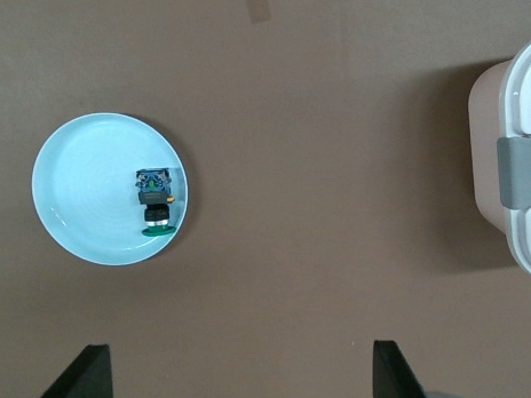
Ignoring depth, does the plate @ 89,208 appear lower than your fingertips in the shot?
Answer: No.
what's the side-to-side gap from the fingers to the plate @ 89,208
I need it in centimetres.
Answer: 21.5 centimetres to the left.
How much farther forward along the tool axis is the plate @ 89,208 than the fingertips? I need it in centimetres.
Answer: 37.9 centimetres.
